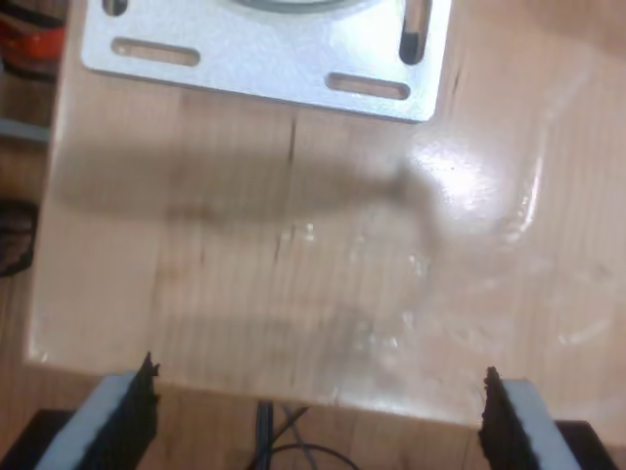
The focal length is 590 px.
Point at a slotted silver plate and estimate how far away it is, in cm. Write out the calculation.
Location: (264, 59)
Edges: (81, 61), (442, 61)
Span in the image = 442 - 81 = 361 px
Actual span: about 12.2 cm
Depth = focal length * actual span / span in the image = 590 * 12.2 / 361 = 19.9 cm
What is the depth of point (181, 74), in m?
0.202
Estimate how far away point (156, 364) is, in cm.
21.4
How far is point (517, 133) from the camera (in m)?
0.214
